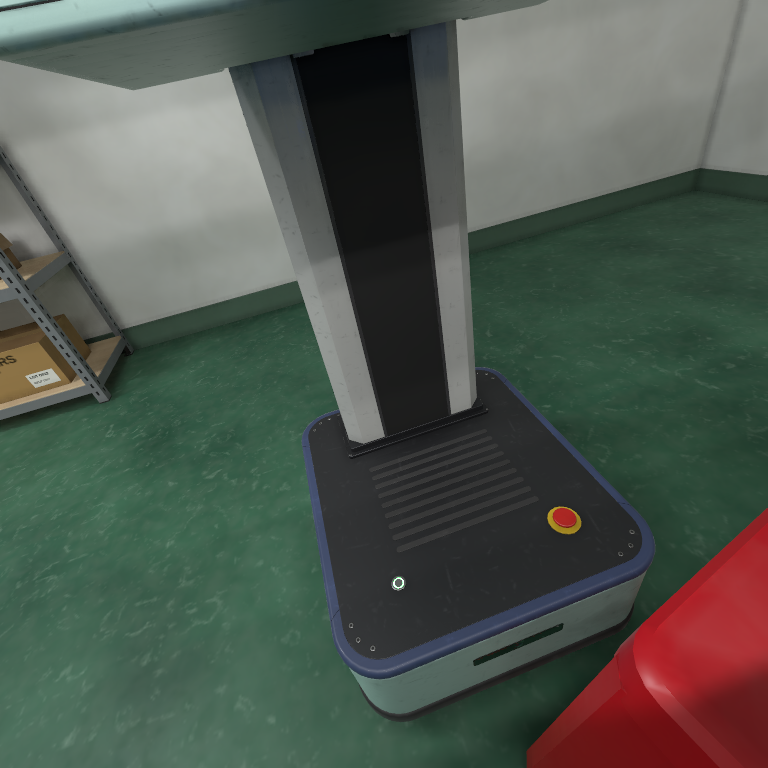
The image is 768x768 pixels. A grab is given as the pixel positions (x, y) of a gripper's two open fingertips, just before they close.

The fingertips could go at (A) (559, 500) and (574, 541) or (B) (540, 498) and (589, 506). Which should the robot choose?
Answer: A

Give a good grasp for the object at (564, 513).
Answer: [[544, 515], [584, 525]]

